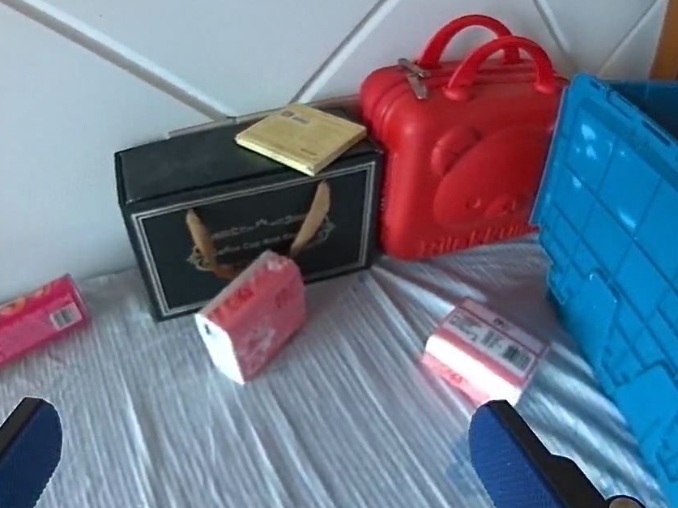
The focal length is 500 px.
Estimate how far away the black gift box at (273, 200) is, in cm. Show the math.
True size ≈ 28.2 cm
Edges: (130, 237), (381, 173)
Size in pixels = sqrt((381 - 130)^2 + (237 - 173)^2) = 259 px
Distance = focal length * true size / size in pixels = 500 * 28.2 / 259 = 54.4 cm
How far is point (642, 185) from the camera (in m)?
0.336
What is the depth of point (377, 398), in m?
0.516
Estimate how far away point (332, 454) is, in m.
0.473
